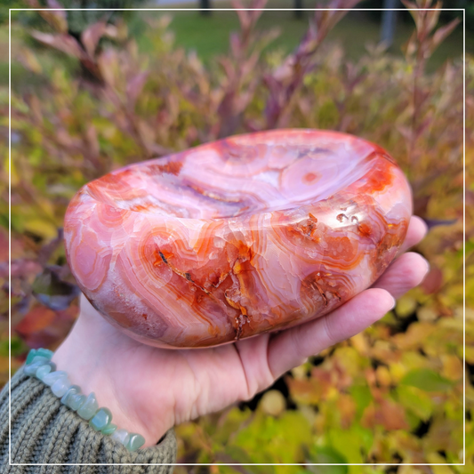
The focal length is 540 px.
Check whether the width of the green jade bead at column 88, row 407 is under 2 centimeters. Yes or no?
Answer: yes
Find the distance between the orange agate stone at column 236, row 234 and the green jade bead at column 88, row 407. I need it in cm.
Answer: Looks like 9.9 centimeters.
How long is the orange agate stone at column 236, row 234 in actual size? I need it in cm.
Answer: close to 13.4 centimeters
